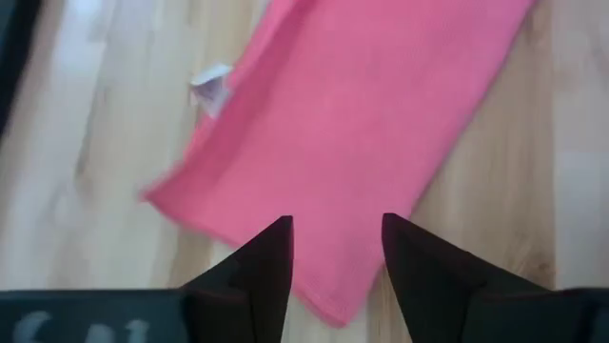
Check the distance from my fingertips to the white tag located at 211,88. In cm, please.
approx. 14.6cm
